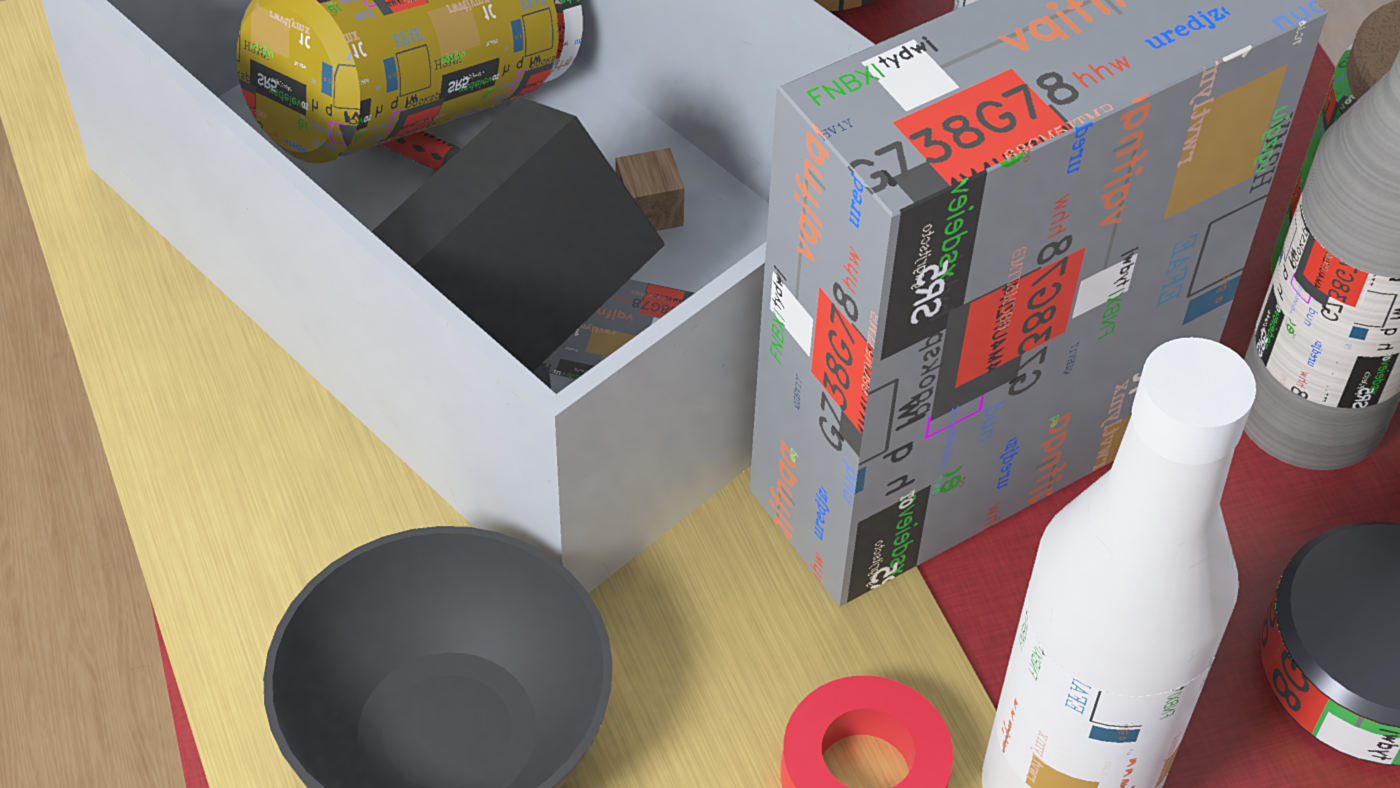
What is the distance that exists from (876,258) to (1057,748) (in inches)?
6.62

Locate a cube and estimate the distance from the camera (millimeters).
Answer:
(654, 186), 914 millimeters

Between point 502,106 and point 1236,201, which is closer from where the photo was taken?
point 1236,201

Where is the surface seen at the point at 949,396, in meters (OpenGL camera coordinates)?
(0.083, -0.001, -0.754)

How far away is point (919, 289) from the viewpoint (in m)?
0.69

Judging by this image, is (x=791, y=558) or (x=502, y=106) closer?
(x=791, y=558)

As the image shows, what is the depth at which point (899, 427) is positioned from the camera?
29.53 inches

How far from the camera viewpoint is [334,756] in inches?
30.36

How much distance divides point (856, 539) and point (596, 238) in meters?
0.15

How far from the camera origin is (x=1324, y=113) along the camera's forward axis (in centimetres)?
85.1

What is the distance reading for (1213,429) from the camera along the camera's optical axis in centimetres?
59.2

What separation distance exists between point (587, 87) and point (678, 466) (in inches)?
9.10

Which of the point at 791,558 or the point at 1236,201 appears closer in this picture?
the point at 1236,201

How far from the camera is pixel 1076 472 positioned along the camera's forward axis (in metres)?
0.86

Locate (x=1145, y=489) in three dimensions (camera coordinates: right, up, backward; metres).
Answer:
(0.123, -0.026, -0.620)

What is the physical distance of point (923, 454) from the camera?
774 mm

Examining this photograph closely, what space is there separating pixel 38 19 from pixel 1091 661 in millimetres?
584

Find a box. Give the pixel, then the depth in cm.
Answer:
(524, 230), 80.7 cm

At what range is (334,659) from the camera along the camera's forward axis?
0.79 meters
